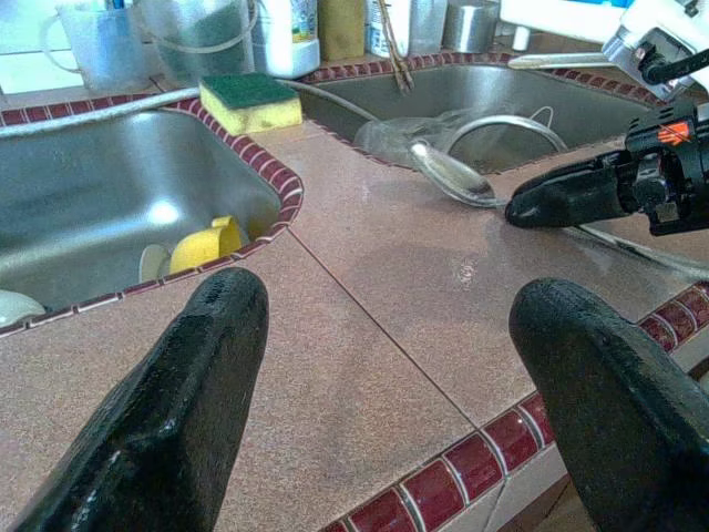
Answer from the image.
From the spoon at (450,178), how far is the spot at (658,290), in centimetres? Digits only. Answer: 13.3
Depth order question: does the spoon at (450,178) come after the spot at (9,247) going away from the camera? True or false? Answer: false
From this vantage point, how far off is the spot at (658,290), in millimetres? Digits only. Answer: 229
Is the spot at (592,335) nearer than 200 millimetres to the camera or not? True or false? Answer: true
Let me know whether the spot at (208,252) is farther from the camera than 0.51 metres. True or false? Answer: false
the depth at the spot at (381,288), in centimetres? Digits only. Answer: 22.5
